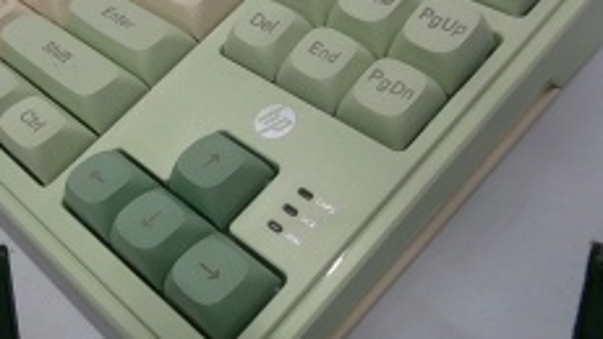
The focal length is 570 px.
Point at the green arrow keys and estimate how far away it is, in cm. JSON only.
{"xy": [163, 230], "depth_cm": 12.0}
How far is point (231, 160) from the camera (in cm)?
12.6
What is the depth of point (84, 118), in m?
0.147
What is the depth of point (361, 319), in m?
0.130
